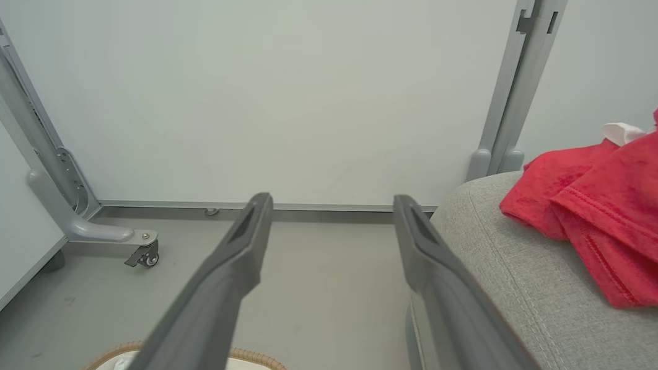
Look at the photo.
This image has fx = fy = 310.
camera-to-pixel (436, 160) distance: 0.671 m
pixel of the seat: (520, 302)
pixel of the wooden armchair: wooden armchair not visible
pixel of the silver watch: no silver watch in this image
depth at pixel (537, 274): 0.264 m
